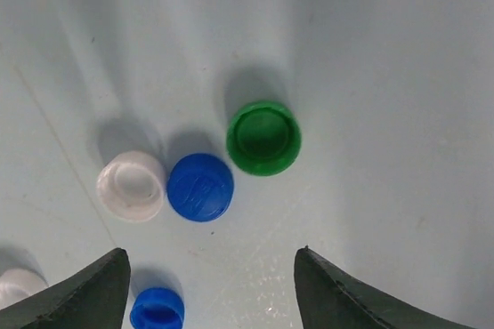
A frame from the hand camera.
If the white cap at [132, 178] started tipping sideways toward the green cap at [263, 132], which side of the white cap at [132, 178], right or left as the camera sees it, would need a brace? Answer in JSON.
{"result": "right"}
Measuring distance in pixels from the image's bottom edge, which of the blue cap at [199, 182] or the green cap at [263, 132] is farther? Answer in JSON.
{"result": "the green cap"}
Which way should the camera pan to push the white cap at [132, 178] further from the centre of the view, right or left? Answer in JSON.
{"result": "right"}
